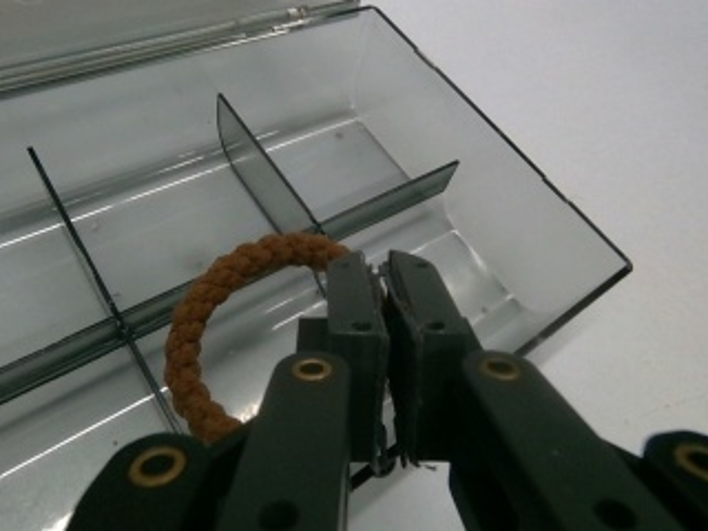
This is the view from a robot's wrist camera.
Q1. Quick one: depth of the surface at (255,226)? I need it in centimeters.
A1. 16.2 cm.

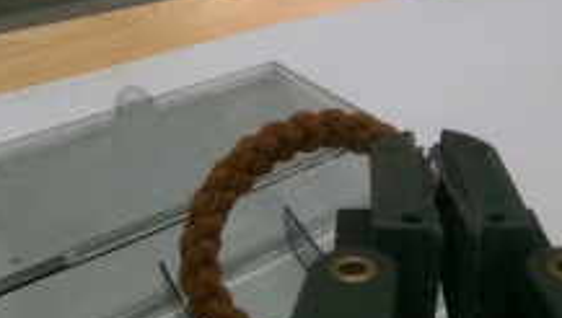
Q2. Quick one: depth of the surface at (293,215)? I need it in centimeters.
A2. 26.2 cm.

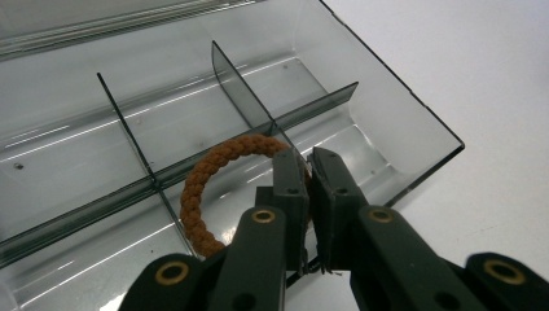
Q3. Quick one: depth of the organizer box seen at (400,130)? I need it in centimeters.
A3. 15.1 cm.

